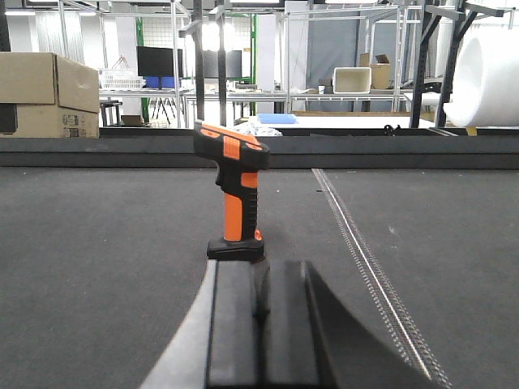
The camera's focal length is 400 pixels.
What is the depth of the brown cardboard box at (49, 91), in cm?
97.3
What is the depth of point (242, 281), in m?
0.102
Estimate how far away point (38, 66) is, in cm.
97.7
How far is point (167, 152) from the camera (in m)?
1.011
